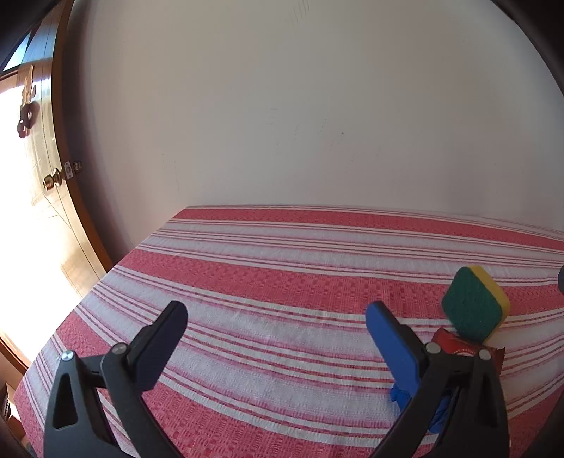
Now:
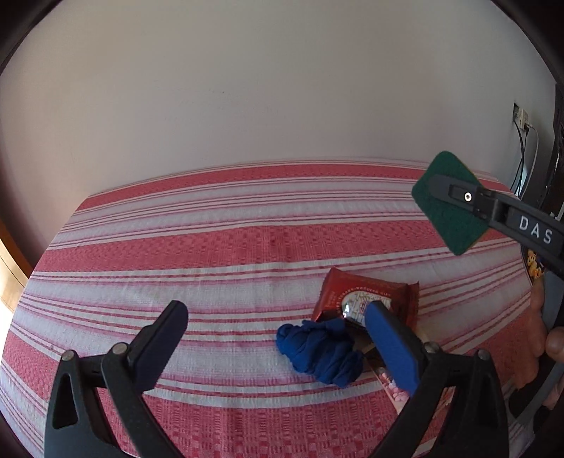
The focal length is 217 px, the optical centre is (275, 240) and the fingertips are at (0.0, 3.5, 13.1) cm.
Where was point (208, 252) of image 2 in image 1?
[330, 296]
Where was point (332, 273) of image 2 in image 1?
[439, 333]
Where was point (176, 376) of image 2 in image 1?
[286, 410]
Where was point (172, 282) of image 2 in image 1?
[292, 320]
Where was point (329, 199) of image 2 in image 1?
[435, 258]
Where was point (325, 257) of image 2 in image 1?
[434, 316]
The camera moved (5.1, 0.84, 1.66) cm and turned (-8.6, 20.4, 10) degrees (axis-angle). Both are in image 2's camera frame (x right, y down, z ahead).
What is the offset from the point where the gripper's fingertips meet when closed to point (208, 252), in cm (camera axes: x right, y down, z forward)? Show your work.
Match in image 1: (330, 296)
Lens distortion: too large to triangulate
Depth ≈ 20.8 cm
Right of the camera ≈ -6.7 cm
Down from the camera ≈ 1.3 cm
From the fingertips = (right, down, depth) - fingertips = (-6.7, 1.3, 20.8) - (0.0, 3.5, 13.1) = (-6.7, -2.2, 7.7) cm
Would closing now pinch that exact spot? no
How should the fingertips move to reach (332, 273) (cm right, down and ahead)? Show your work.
Match in image 1: (439, 333)
Lens distortion: too large to triangulate
Depth ≈ 15.8 cm
Right of the camera ≈ 4.3 cm
Down from the camera ≈ 2.5 cm
From the fingertips = (right, down, depth) - fingertips = (4.3, 2.5, 15.8) - (0.0, 3.5, 13.1) = (4.3, -1.0, 2.7) cm
Would closing now pinch that exact spot? no
